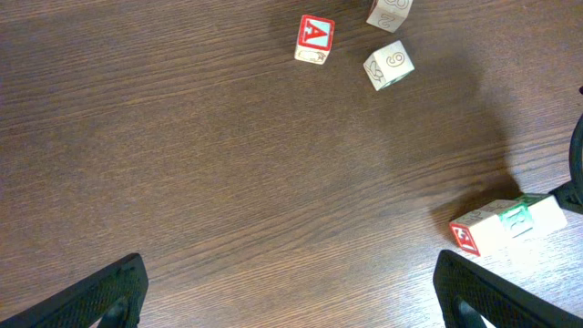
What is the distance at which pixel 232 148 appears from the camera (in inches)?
11.10

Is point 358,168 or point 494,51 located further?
point 494,51

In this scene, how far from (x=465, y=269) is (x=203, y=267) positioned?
0.790 ft

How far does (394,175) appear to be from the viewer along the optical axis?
0.963 ft

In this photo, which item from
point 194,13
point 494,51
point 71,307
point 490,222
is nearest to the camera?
point 71,307

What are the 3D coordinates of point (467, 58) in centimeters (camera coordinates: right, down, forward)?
(18.4, -11.1, 30.8)

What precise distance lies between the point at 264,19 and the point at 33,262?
31.0 centimetres

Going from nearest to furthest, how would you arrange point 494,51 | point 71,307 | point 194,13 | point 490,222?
point 71,307 < point 490,222 < point 194,13 < point 494,51

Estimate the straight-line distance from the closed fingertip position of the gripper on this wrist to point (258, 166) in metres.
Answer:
0.193

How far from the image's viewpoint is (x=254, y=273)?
276 mm

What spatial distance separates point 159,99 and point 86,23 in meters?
0.101

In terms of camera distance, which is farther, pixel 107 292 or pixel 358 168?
pixel 358 168

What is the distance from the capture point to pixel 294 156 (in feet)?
0.939

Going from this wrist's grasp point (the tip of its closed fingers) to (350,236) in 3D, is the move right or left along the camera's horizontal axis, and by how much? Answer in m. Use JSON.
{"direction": "right", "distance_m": 0.057}

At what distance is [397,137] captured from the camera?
0.972 ft

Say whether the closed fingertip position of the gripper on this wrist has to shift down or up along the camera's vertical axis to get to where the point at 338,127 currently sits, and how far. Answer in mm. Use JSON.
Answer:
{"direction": "up", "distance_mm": 71}

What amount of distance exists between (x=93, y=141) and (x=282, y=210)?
0.187 m

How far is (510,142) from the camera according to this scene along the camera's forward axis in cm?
30.6

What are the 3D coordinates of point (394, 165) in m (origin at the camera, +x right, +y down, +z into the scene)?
(0.102, 0.001, 0.294)

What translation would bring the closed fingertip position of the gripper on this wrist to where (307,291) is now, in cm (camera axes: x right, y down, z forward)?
(1.5, 8.6, 18.4)

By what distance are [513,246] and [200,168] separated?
0.323 m

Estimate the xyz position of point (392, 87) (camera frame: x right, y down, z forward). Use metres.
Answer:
(0.101, -0.079, 0.299)

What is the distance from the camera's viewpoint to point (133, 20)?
282 mm

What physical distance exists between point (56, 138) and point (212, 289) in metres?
0.200

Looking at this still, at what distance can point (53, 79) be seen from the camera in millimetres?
272

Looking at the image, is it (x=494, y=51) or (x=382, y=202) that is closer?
(x=382, y=202)

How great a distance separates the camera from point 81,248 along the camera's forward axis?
0.869 feet
